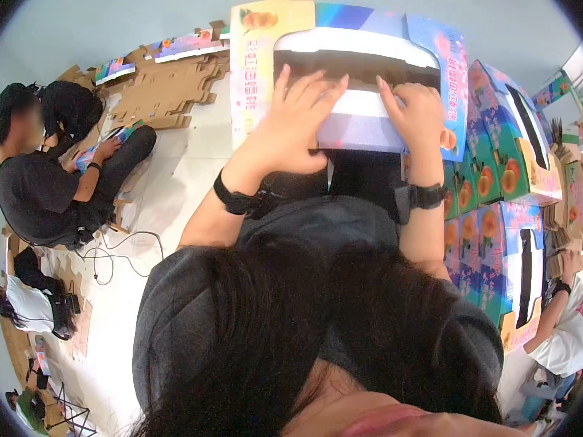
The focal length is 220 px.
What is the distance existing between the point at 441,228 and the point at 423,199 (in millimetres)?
64

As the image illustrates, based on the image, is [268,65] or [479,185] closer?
[268,65]

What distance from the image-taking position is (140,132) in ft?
2.805

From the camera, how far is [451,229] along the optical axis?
1.909ft

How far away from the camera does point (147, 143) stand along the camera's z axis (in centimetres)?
85.6

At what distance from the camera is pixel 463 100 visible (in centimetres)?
25.3

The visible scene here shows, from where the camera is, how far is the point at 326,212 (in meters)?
0.405

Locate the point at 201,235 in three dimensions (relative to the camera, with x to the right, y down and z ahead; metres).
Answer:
(-0.134, 0.026, 0.315)

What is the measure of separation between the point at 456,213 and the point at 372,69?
512 millimetres

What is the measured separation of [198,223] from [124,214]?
95.6 centimetres

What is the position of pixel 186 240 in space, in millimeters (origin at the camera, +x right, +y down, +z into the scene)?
(-167, 35, 328)

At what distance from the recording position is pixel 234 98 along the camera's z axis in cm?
28.8

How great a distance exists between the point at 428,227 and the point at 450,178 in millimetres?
432

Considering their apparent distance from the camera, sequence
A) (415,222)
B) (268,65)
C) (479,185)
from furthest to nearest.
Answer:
(479,185), (415,222), (268,65)

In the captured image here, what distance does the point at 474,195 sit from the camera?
0.472 metres

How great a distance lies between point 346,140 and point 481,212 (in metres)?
0.455

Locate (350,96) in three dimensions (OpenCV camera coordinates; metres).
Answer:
(0.088, -0.183, 0.291)

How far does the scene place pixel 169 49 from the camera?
0.994 metres

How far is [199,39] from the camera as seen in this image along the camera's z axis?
957 millimetres

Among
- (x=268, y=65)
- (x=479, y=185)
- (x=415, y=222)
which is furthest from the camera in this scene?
(x=479, y=185)

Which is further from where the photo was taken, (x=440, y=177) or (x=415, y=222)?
(x=415, y=222)

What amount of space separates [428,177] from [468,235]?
15.21 inches
